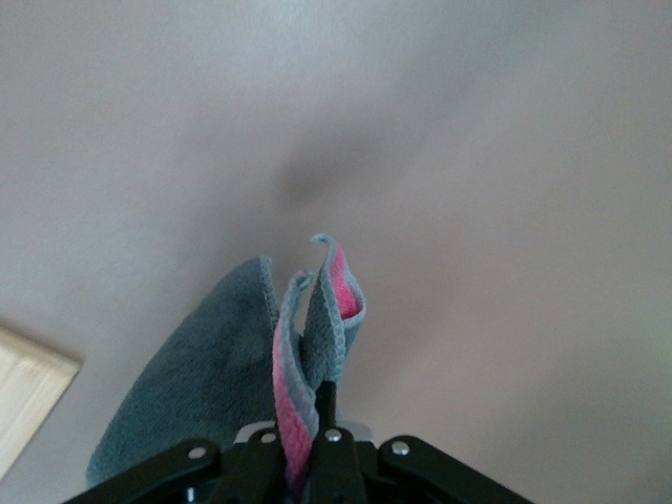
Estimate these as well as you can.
Prompt: Find the cloth. Give the pixel, then the depth in inches.
Response: 210,368, 6.8 in

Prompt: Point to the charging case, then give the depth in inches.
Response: can't see any charging case

